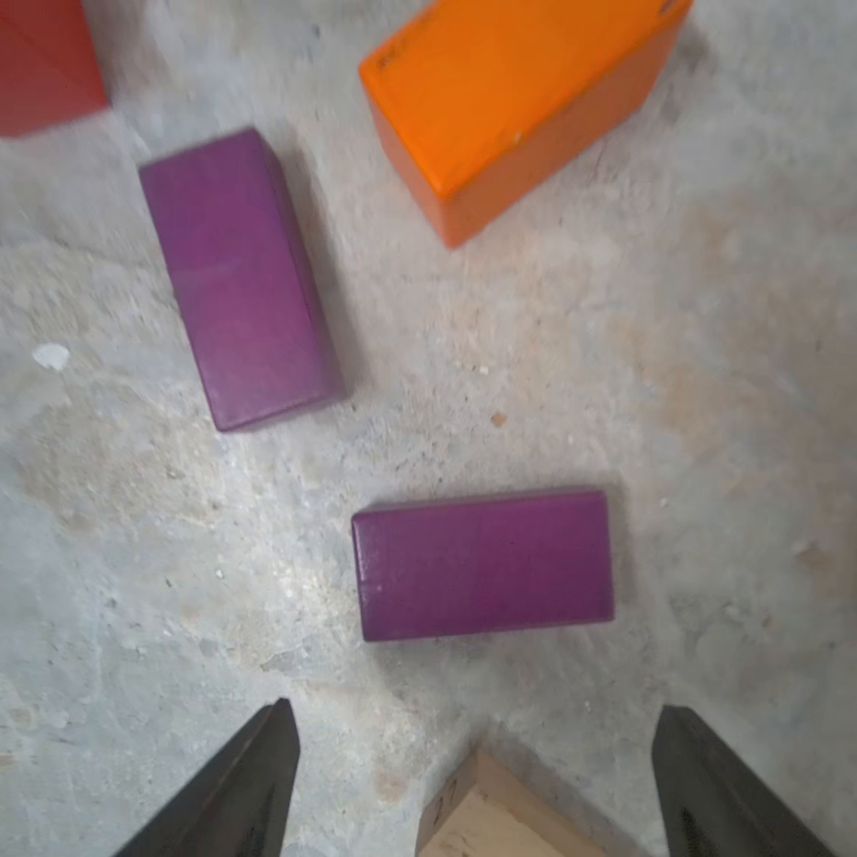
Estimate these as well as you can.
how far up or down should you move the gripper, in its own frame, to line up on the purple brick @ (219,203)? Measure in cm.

8.4 centimetres up.

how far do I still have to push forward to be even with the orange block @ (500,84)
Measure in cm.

4.7 centimetres.

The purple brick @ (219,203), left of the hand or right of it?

Left.

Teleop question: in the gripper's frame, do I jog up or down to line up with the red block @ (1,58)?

Up.

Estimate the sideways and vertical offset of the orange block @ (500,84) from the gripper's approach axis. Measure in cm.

0.3 centimetres right, 10.4 centimetres up.

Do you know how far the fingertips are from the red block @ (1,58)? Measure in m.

0.161 metres.

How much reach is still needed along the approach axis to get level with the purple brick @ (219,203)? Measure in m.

0.056 metres.

